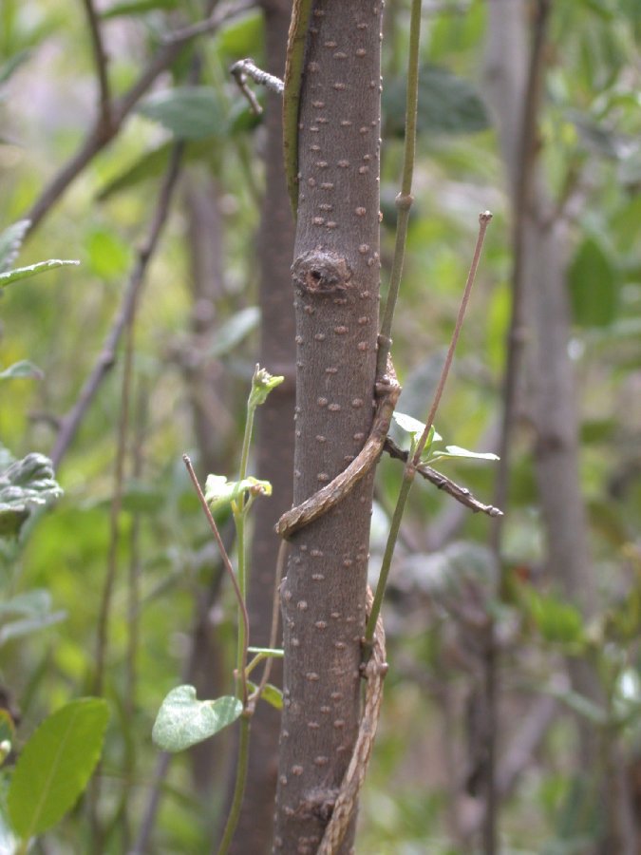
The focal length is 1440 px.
Query: How far from the camera would you say point (302, 153) is? Reply in plain English.
Result: It's 42.3 cm away.
Query: Could you work out the distance between the bark knot near (321, 273) and the pale green leaf near (57, 766)? Reply in plain English.
Result: Just about 18.6 cm.
Query: What's the distance to the pale green leaf near (57, 766) from the camera position? Reply in plain English.
Result: Somewhere near 47.1 cm.
Query: What's the range from the camera to the bark knot near (321, 273)? Reply in plain English.
Result: That's 41.3 cm.
Query: the camera and the slender green shoot near (425, 435) less than 80 cm apart?
Result: yes
Query: please estimate depth for point (354, 213)
Reply in plain English.
Result: Depth: 41.8 cm.
